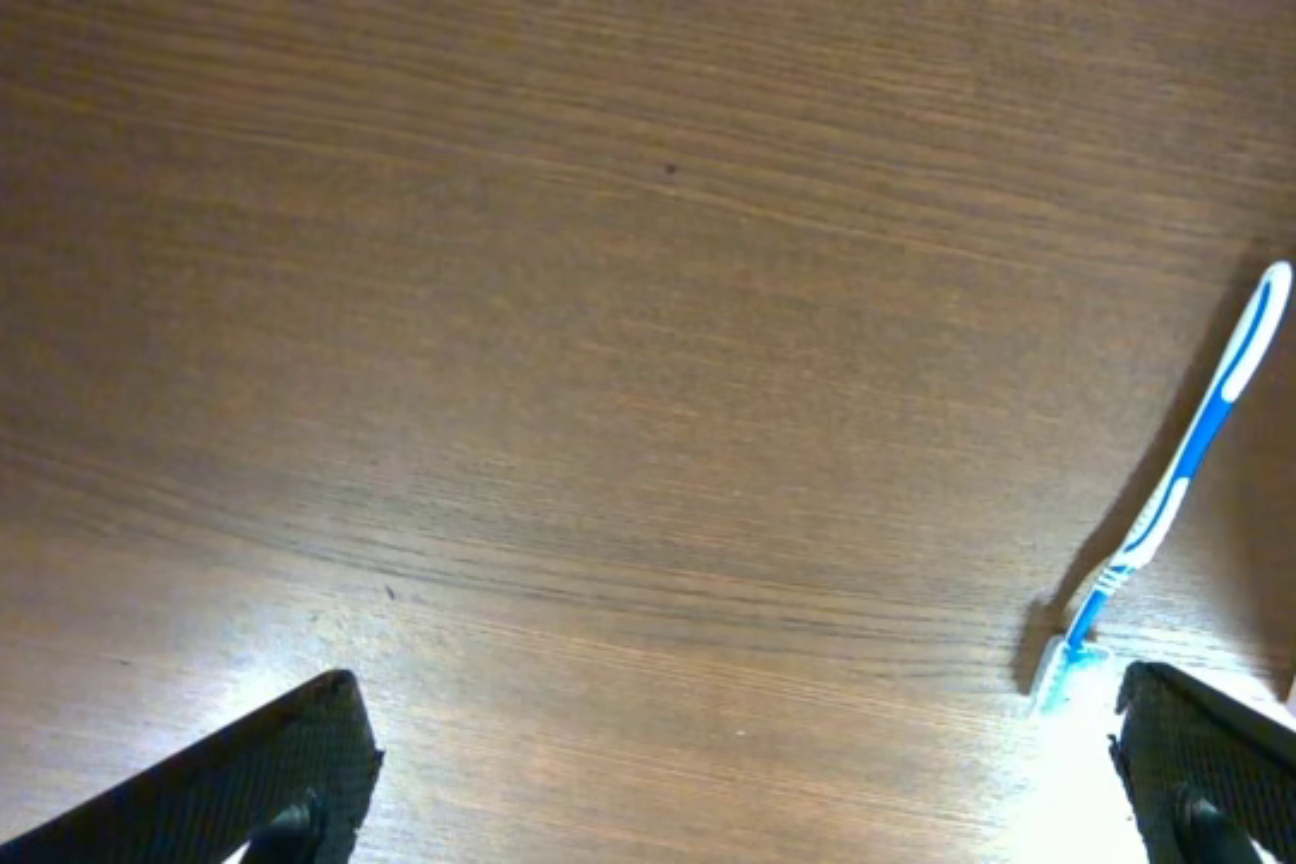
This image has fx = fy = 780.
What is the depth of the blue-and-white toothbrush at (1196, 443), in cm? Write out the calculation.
Physical size ≈ 18.3 cm
Edges: (1042, 711), (1292, 279)
Size in the image = √((1292 − 1042)² + (711 − 279)²) = 499 px
Distance = focal length × physical size / size in the image = 780 × 18.3 / 499 = 28.6 cm
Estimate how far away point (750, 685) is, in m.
0.321
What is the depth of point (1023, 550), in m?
0.301
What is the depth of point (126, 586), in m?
0.328
